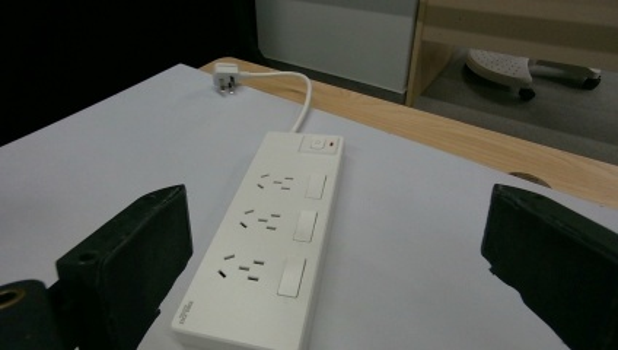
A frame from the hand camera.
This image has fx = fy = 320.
Any idea how far the plug at 225,79 is from the strip at 273,234 (inches)? 11.9 inches
I'd like to know which is nearer the camera: the strip at 273,234 or point 424,118. the strip at 273,234
If you measured from the camera, how much farther would the plug at 225,79 be than point 169,254 (inches)? 15.1 inches
Where along the depth axis is point 298,239, counting from the camera (inches)? 9.4 inches
distance camera point 392,89
[inches] 59.0 inches
How far is point 392,89 away from point 525,223 (inches)? 59.8 inches
Under 30 inches from the camera, point 267,19? Reply YES or NO. NO
